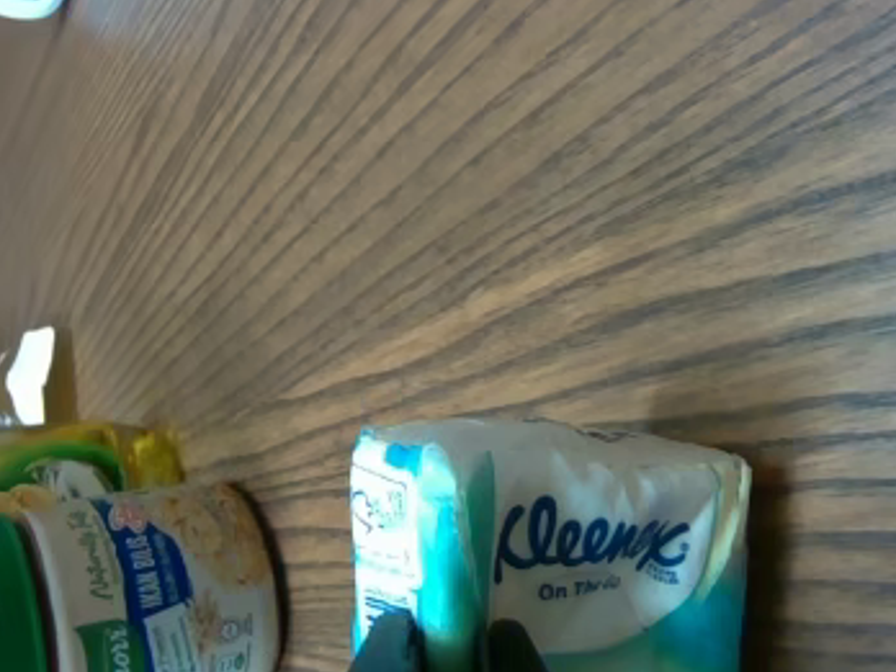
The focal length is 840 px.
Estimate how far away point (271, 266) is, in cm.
23.0
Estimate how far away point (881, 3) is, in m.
0.104
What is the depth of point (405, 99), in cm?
18.0
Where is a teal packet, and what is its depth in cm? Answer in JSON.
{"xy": [554, 526], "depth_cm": 9.8}
